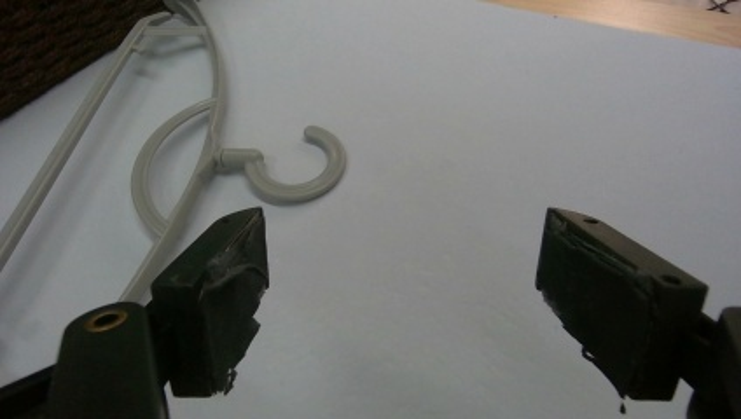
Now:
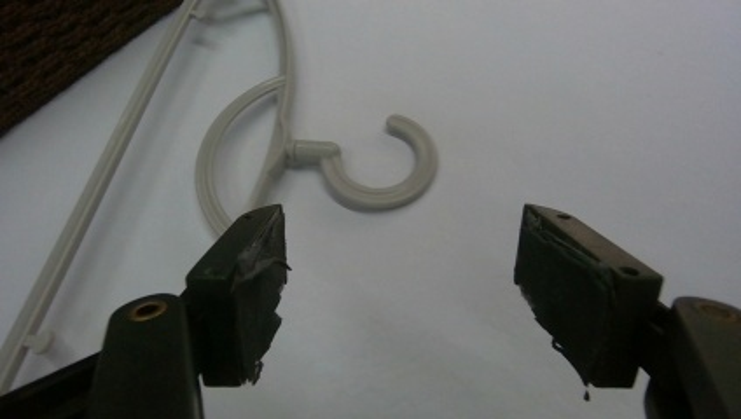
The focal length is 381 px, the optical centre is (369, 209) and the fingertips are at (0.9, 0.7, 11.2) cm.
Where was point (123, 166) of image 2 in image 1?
[63, 180]
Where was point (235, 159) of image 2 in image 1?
[169, 169]
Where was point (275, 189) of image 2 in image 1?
[205, 191]
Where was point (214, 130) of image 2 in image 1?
[149, 145]
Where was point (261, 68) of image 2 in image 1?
[196, 93]
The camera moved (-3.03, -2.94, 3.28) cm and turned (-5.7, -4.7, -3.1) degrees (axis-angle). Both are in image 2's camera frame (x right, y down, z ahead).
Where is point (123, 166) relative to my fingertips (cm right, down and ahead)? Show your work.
Match in image 1: (63, 180)
Lens distortion: small
Without the rotation = (63, 180) rotated by (5.7, 4.7, 3.1) degrees = (110, 129)
Parallax in y = 129 − 166 = -37 px
Pixels from centre = 129 − 209 = -80 px
Depth = (focal length × move down − pixels from centre × move ahead) ÷ parallax = (381 × (-2.94) − (-80) × 3.28) ÷ (-37) = (-1120.14 − (-262.4)) ÷ (-37) = -857.74 ÷ (-37) = 23.2 cm
Right of the camera ≈ -15.2 cm
Down from the camera ≈ -2.6 cm
From the fingertips = (right, down, depth) − fingertips = (-15.2, -2.6, 23.2) − (0.9, 0.7, 11.2) = (-16.1, -3.3, 12.0) cm
If I closed now, would that point be between the fingertips? no
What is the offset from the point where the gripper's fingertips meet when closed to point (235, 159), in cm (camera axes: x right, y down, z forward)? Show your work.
Match in image 1: (169, 169)
Lens distortion: small
Without the rotation = (169, 169) rotated by (5.7, 4.7, 3.1) degrees = (208, 123)
Parallax in y = 123 − 159 = -36 px
Pixels from centre = 123 − 209 = -86 px
Depth = (focal length × move down − pixels from centre × move ahead) ÷ parallax = (381 × (-2.94) − (-86) × 3.28) ÷ (-36) = (-1120.14 − (-282.08)) ÷ (-36) = -838.06 ÷ (-36) = 23.3 cm
Right of the camera = (x − centre x) × depth ÷ focal length = (235 − 369) × 23.3 ÷ 381 = -8.2 cm
Down from the camera = (y − centre y) × depth ÷ focal length = (159 − 209) × 23.3 ÷ 381 = -3.1 cm
From the fingertips = (right, down, depth) − fingertips = (-8.2, -3.1, 23.3) − (0.9, 0.7, 11.2) = (-9.1, -3.8, 12.1) cm
If I closed now, would that point be between the fingertips? no
